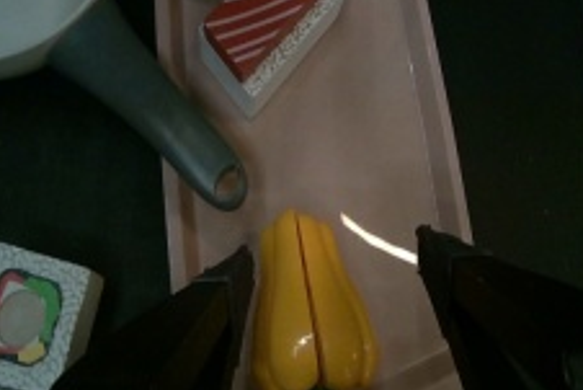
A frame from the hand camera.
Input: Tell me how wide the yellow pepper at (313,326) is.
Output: Approx. 1.8 in.
